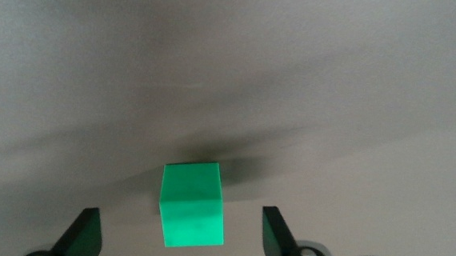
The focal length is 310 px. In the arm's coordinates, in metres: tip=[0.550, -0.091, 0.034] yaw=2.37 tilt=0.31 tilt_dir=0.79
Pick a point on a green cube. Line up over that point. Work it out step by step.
Green cube: at (194, 203)
Spot straight below the gripper: (182, 202)
Offset right in the image: about 0.006 m
Offset up in the image: about 0.001 m
Image right, in the arm's axes = (cos(yaw), sin(yaw)) = (cos(2.37), sin(2.37)) = (-0.717, 0.697)
Image up, in the arm's axes = (-sin(yaw), cos(yaw)) = (-0.697, -0.717)
Move = offset right * image right + offset up * image up = 0.006 * (-0.717, 0.697) + 0.001 * (-0.697, -0.717) = (-0.005, 0.003) m
New position = tip + move = (0.550, -0.091) + (-0.005, 0.003) = (0.545, -0.088) m
Distance to move = sqrt((-0.005)^2 + 0.003^2) = 0.006 m
Lined up before the move (within 0.02 m)? 0.006 < 0.02, so yes
